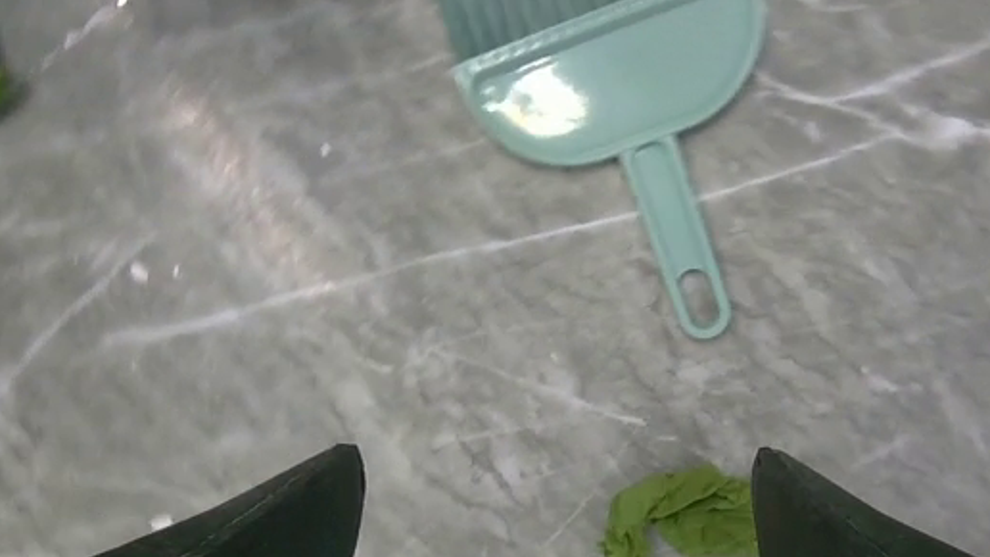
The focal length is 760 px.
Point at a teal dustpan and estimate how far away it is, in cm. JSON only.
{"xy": [607, 83], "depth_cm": 29.5}
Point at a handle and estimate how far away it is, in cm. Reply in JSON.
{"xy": [657, 173], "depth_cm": 30.0}
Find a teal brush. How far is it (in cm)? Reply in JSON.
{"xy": [607, 35], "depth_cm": 29.3}
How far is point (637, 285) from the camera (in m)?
0.307
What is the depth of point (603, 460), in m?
0.317
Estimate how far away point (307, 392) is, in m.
0.312
